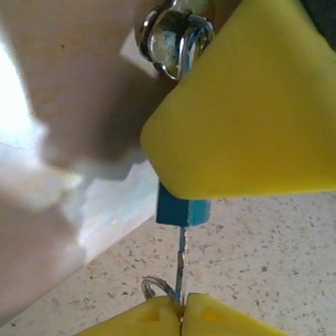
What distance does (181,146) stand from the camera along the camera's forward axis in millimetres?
70

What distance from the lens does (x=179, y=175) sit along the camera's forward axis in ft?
0.237

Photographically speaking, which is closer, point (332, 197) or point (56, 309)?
point (56, 309)

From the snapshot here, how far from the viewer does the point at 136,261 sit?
0.204m

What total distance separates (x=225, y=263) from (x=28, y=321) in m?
0.111

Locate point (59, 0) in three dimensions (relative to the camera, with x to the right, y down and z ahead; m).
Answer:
(-0.018, -0.028, 0.067)

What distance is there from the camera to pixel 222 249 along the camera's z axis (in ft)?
0.758

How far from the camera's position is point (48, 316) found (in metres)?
0.172

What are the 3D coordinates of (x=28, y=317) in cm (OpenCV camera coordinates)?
(-6.0, 6.5, 16.8)

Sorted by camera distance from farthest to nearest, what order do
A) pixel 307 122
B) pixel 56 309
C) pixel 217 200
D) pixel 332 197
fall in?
pixel 332 197, pixel 217 200, pixel 56 309, pixel 307 122

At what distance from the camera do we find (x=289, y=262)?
0.810 ft

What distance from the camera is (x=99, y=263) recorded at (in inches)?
7.67

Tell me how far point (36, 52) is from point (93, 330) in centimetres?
5.2

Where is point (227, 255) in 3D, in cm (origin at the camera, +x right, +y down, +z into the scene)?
(3.5, 5.2, 23.0)

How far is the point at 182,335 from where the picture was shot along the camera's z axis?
2.80 inches

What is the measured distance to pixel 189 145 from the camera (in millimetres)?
69

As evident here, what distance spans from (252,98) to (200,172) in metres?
0.016

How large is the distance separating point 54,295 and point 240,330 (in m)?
0.127

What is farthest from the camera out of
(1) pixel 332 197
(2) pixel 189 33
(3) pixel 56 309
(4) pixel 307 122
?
(1) pixel 332 197

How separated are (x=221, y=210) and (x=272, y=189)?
185mm

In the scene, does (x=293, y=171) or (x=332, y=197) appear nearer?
(x=293, y=171)

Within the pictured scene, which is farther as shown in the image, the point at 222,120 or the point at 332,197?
the point at 332,197
